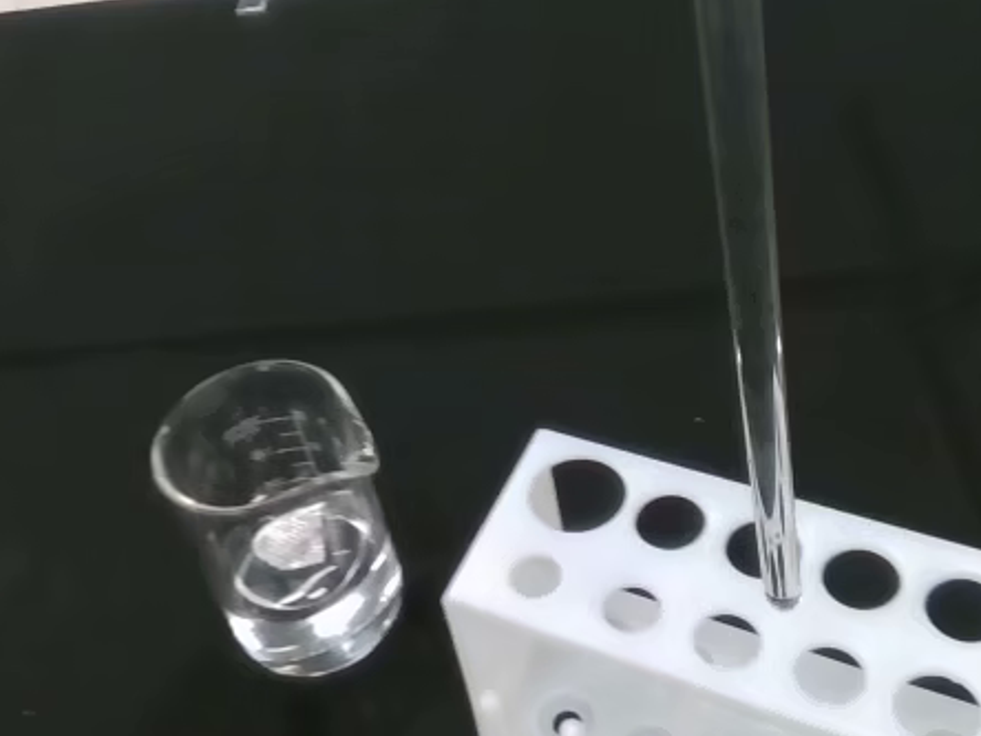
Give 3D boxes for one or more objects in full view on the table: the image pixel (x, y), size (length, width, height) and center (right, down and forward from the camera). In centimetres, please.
- clear glass beaker: [270, 467]; [6.9, 6.6, 9.6]; [-7.2, 5.6, 49.2] cm

